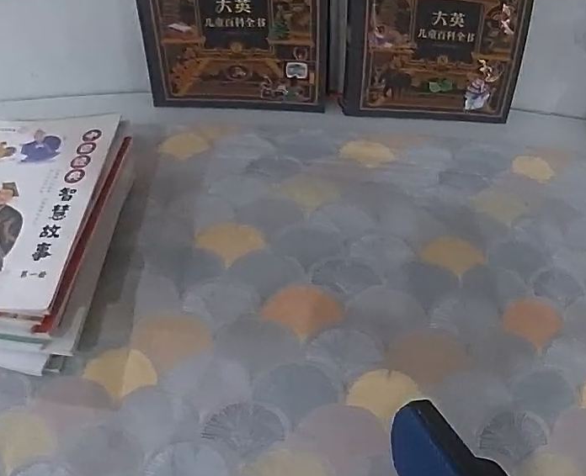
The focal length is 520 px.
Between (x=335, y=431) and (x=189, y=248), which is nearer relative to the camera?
(x=335, y=431)

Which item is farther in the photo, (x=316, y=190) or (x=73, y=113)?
(x=73, y=113)

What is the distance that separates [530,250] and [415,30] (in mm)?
236

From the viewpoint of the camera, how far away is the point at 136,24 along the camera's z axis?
0.520 meters

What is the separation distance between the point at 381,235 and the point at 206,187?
0.166 m

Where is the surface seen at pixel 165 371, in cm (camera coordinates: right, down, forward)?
(-8.9, 9.5, 35.1)

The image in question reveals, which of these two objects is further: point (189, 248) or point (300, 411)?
point (189, 248)

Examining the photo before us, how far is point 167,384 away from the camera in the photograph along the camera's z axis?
1.133ft

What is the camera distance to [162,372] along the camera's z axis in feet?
1.150

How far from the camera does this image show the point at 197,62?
0.525m

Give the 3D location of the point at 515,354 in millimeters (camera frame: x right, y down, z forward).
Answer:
(175, 85, 367)

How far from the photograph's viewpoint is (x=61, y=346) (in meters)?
0.333

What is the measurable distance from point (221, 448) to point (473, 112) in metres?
0.442

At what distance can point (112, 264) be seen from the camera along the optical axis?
411 mm

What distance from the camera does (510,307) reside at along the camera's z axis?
0.395 meters

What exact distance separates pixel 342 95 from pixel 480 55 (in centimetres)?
16.1

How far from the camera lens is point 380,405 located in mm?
341

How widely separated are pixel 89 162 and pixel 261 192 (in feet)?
0.515

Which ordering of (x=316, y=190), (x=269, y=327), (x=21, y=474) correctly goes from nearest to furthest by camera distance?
(x=21, y=474) < (x=269, y=327) < (x=316, y=190)

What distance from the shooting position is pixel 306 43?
50.6cm

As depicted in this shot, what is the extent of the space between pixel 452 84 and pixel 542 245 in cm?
19.8

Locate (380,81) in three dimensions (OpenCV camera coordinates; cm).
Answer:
(9.6, -16.3, 52.7)

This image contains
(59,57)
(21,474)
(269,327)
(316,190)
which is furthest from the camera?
(59,57)
